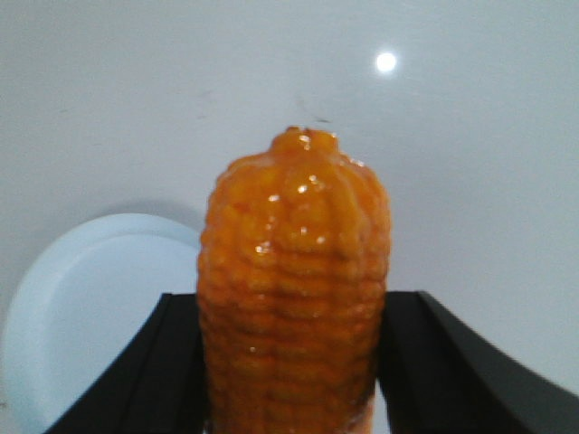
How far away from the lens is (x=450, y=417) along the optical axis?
0.076 m

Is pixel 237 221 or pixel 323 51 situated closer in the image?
pixel 237 221

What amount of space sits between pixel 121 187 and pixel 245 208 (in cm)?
26.8

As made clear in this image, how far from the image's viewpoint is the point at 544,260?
274 mm

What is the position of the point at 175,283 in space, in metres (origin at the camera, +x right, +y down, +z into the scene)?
(-0.077, 0.054, 0.311)

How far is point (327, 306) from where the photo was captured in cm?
8.9

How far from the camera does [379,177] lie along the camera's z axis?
30.0 centimetres

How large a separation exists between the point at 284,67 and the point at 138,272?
7.14 inches

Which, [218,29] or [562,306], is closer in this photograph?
[562,306]

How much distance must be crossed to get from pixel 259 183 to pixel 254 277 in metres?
0.019

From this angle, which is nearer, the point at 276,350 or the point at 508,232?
the point at 276,350

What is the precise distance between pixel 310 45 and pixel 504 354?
0.282m

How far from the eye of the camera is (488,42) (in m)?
0.303

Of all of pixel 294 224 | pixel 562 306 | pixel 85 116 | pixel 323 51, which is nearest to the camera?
pixel 294 224

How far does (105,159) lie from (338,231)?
29.4 cm

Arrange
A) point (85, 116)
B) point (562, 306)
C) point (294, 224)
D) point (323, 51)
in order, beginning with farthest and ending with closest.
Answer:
point (85, 116) → point (323, 51) → point (562, 306) → point (294, 224)

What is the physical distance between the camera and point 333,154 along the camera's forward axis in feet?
0.322

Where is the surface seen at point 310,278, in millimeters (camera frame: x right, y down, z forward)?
(5, 14, 87)

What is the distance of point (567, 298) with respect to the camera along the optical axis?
26.8cm

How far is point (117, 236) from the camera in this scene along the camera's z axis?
325 millimetres

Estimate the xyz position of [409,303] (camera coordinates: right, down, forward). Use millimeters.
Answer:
(29, 23, 106)

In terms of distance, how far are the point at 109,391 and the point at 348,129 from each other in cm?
25.8

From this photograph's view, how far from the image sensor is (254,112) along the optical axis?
324 millimetres
